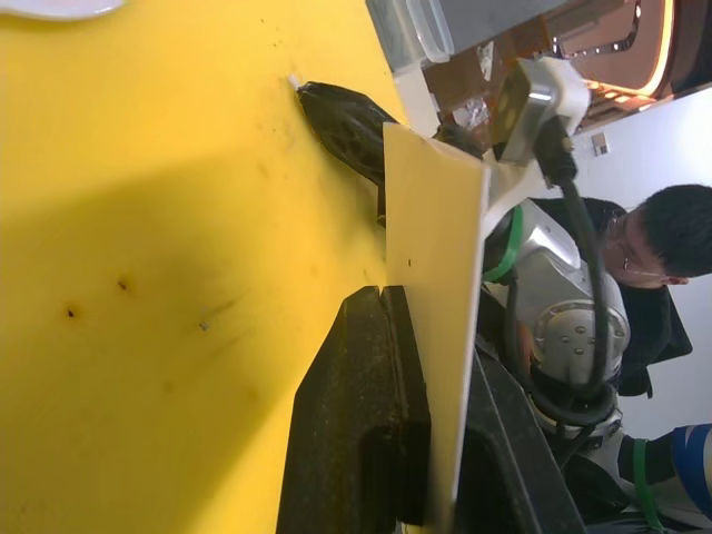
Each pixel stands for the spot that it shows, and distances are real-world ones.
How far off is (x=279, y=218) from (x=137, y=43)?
7.8cm

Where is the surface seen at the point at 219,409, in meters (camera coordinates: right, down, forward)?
(-0.041, 0.042, 0.130)

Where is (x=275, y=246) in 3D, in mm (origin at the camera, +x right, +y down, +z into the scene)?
(-33, -9, 176)

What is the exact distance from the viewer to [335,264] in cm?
21.8

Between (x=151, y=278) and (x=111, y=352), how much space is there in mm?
23

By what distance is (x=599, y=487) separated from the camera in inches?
11.65

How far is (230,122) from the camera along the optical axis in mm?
171

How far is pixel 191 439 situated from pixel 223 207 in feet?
0.250

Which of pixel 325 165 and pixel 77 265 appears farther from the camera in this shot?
pixel 325 165

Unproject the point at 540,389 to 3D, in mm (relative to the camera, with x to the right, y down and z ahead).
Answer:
(121, 81, 294)

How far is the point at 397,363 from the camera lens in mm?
66

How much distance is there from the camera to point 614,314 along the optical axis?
255 mm

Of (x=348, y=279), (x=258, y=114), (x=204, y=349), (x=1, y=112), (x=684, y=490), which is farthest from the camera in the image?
(x=684, y=490)

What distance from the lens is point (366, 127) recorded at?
22.5 cm

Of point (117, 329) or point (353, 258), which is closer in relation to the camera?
point (117, 329)

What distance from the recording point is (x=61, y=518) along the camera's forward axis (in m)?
0.089

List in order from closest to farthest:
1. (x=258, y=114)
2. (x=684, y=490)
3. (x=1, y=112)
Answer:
(x=1, y=112) < (x=258, y=114) < (x=684, y=490)

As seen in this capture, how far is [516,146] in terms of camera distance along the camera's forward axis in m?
0.210

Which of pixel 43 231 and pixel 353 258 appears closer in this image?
pixel 43 231

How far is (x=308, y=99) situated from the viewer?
222mm

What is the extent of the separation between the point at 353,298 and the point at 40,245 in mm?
72

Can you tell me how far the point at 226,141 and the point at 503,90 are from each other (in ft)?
0.465

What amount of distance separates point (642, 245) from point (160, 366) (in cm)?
109.9
